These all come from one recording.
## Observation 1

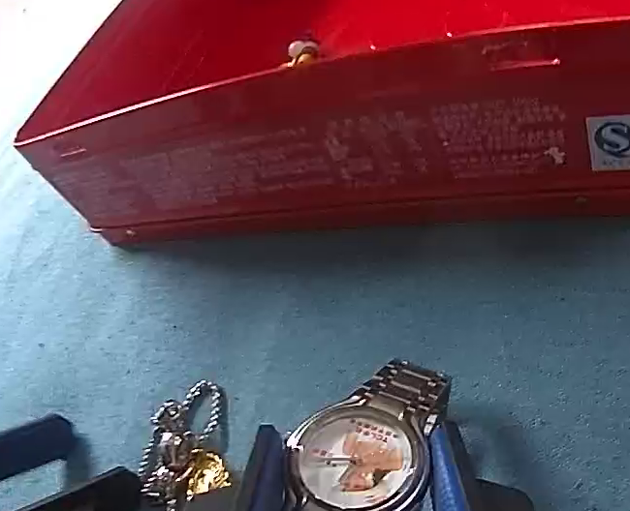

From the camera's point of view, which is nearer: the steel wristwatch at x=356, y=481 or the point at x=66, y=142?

the steel wristwatch at x=356, y=481

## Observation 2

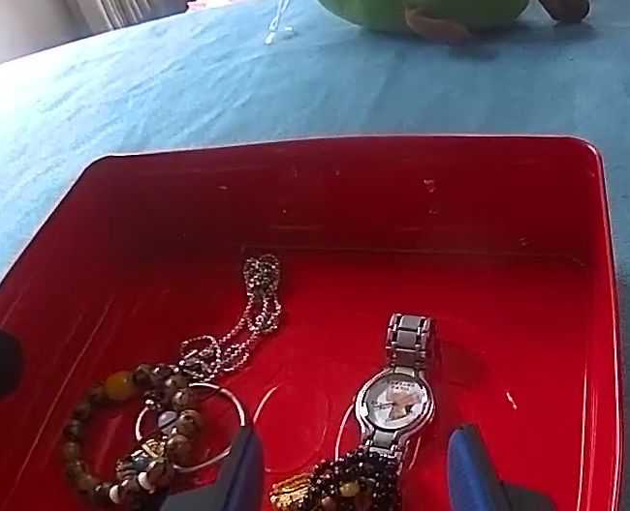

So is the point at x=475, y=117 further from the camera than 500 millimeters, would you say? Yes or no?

no

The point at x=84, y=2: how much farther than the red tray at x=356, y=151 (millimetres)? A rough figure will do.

~1470 millimeters

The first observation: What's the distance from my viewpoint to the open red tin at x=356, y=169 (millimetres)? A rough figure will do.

~179 millimeters

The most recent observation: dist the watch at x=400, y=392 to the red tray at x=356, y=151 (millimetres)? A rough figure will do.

~101 millimeters

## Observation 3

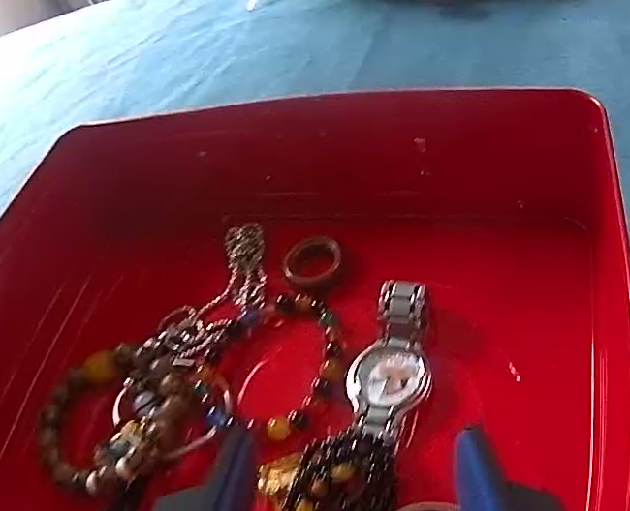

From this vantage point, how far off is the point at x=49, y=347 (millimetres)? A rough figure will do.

~267 millimeters

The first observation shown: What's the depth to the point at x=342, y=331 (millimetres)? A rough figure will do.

~181 millimeters

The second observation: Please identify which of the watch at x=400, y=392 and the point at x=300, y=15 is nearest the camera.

the watch at x=400, y=392

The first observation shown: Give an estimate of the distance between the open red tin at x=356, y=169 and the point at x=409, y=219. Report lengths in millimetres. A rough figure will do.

~26 millimeters

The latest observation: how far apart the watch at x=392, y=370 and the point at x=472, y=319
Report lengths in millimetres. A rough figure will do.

~39 millimeters

